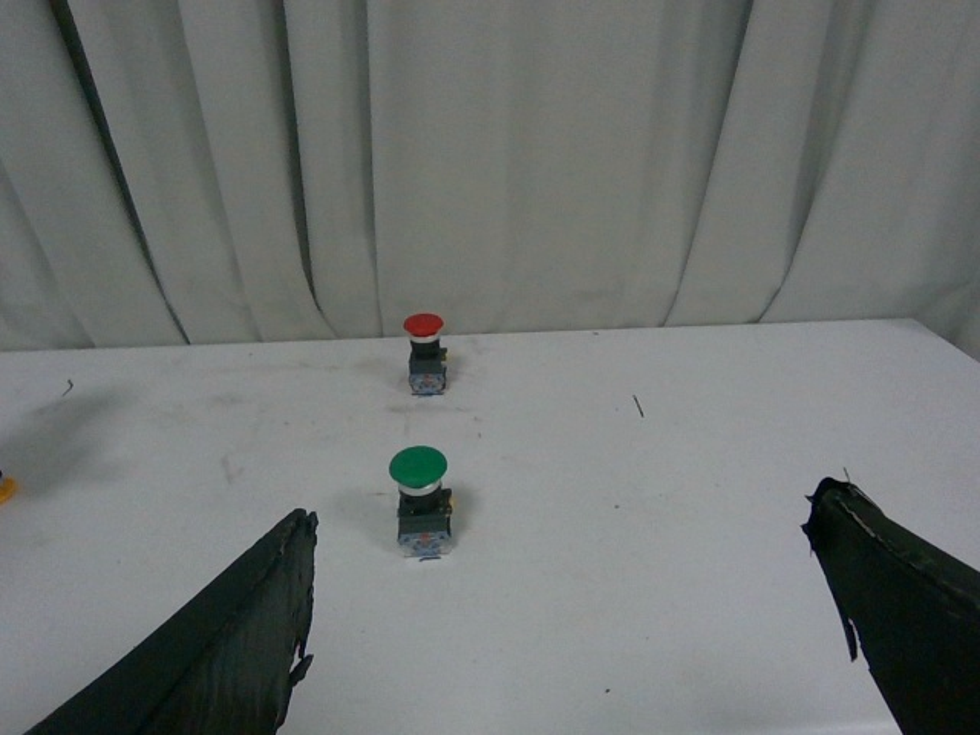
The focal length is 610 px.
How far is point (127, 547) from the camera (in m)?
0.450
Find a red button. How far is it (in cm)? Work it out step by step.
Location: (420, 325)
Edge pixels: (405, 328), (443, 322)
Size in pixels = √((443 − 405)² + (328 − 322)²) = 38 px
Real size ≈ 3.7 cm
Depth = focal length × real size / size in pixels = 610 × 3.7 / 38 = 59.4 cm
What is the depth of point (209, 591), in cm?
7.9
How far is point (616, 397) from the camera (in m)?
0.608
